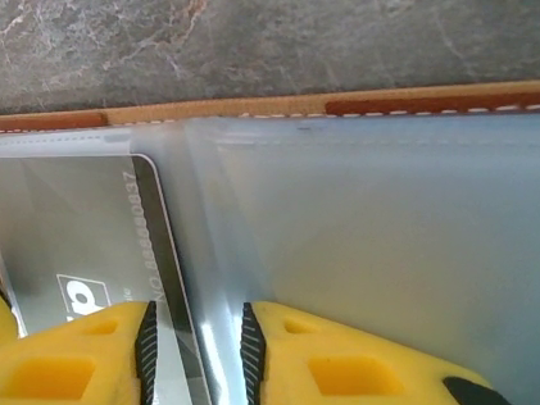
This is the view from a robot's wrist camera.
Question: what's the in-plane offset to the grey credit card located at (80,224) from the tool tip's line
Answer: Left 1.0 inches, up 0.4 inches.

Question: Along the tool's pointing axis, how far past the tip is the grey credit card located at (80,224)?
Answer: ~0.6 inches.

